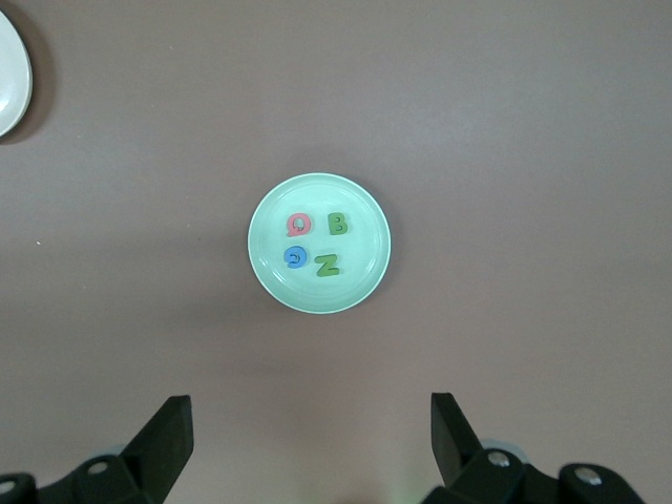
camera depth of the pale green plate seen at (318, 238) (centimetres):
58
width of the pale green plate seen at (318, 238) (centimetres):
20
